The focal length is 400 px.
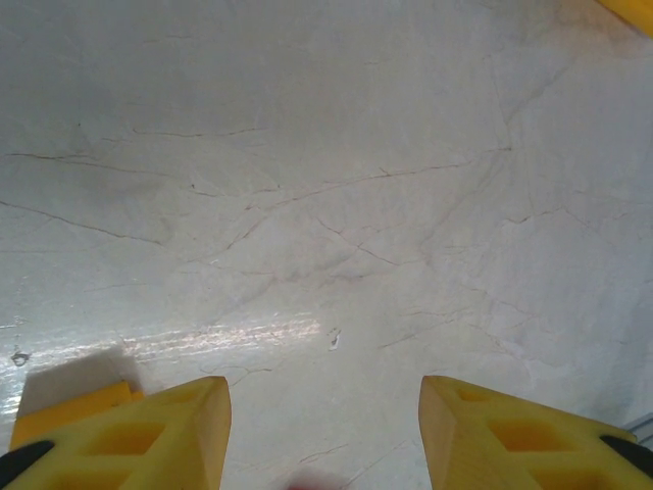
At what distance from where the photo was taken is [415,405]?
0.863ft

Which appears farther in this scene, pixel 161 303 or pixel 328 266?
pixel 328 266

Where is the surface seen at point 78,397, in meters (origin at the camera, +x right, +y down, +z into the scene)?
(-0.095, 0.059, 0.155)

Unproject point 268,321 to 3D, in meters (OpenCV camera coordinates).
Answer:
(-0.025, 0.036, 0.191)

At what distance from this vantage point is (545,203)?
0.922ft

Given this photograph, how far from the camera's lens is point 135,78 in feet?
0.459

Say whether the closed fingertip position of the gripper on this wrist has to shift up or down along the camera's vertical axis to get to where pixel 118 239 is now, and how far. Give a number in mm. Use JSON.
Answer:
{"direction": "up", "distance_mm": 38}

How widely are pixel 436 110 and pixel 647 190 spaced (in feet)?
0.893

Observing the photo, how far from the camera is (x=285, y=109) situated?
0.170m

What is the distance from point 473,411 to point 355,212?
0.139 metres

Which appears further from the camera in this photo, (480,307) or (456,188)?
(480,307)

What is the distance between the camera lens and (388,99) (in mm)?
195

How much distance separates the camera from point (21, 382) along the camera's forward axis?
0.476ft

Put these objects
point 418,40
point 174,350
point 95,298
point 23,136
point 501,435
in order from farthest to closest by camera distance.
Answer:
point 418,40 → point 174,350 → point 95,298 → point 23,136 → point 501,435

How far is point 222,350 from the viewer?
0.183 meters

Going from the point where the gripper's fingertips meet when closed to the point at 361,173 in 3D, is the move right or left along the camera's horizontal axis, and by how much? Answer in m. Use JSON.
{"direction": "right", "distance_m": 0.019}

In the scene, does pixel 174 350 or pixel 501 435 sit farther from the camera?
pixel 174 350

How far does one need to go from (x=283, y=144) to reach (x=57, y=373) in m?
0.126

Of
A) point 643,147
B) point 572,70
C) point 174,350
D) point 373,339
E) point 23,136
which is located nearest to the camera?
point 23,136

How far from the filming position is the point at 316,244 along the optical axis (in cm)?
19.4

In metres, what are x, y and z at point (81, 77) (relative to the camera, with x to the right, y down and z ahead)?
(-0.080, -0.056, 0.132)

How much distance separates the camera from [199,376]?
18.0cm

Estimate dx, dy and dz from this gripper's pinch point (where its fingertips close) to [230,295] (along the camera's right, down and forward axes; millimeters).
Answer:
(-41, -13, 85)

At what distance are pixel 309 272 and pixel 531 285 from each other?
19.2 centimetres

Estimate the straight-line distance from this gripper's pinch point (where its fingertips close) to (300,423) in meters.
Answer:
0.139

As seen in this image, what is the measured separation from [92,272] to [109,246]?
1.1 cm

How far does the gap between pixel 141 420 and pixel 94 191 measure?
0.101 metres
